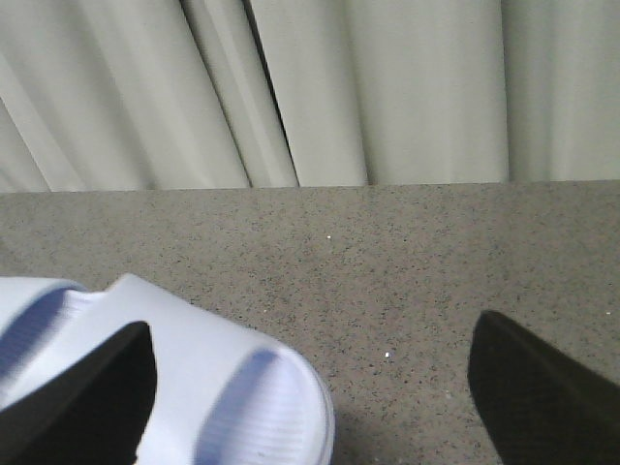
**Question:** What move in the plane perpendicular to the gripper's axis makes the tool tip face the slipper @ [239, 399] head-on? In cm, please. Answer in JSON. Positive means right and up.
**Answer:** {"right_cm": -3.4, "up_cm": -8.6}

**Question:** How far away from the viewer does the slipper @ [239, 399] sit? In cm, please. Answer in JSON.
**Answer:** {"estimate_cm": 22.4}

